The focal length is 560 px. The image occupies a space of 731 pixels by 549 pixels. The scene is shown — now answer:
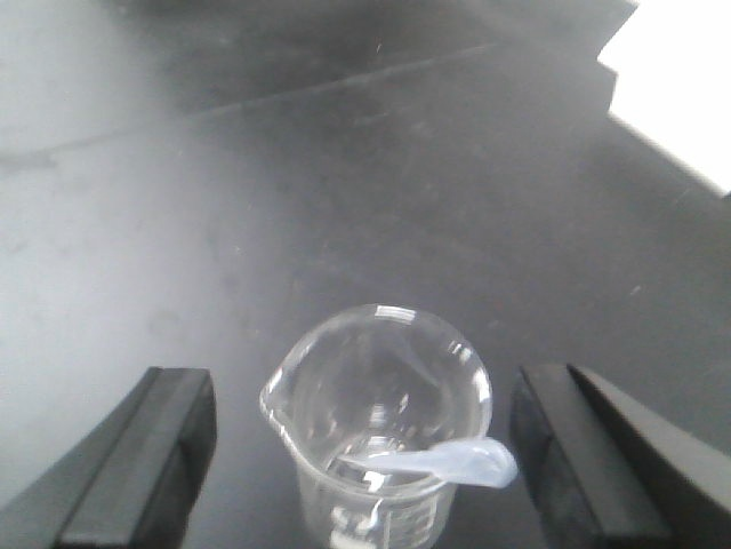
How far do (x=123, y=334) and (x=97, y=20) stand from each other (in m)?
0.399

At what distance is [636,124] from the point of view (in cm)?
44.7

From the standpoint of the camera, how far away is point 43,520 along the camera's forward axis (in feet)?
0.227

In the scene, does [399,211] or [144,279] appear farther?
[399,211]

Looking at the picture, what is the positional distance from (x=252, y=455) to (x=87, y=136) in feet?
0.970

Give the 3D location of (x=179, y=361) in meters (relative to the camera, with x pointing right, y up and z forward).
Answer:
(-0.098, -0.055, 0.297)

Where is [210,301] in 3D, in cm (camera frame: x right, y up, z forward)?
(-9.0, -2.5, 32.6)

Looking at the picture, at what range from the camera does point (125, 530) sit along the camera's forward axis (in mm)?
71

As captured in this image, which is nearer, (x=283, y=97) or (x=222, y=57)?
(x=283, y=97)

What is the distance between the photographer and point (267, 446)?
27.1 centimetres

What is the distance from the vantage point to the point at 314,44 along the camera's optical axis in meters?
0.543

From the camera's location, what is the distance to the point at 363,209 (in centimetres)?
39.0

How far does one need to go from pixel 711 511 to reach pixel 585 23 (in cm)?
62.7

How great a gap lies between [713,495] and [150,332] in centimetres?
29.2

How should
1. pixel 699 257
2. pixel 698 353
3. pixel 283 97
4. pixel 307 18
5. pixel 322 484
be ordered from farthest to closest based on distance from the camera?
pixel 307 18
pixel 283 97
pixel 699 257
pixel 698 353
pixel 322 484

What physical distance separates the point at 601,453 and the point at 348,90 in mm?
446

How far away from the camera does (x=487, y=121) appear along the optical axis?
1.538 ft

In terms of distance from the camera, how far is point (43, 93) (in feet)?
1.553

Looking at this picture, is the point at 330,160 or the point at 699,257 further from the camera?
the point at 330,160

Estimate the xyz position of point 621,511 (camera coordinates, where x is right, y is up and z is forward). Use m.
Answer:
(0.033, -0.033, 0.074)

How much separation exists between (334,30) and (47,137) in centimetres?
28.3

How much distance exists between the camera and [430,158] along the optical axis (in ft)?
1.417

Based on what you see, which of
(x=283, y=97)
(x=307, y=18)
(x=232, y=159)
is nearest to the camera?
(x=232, y=159)
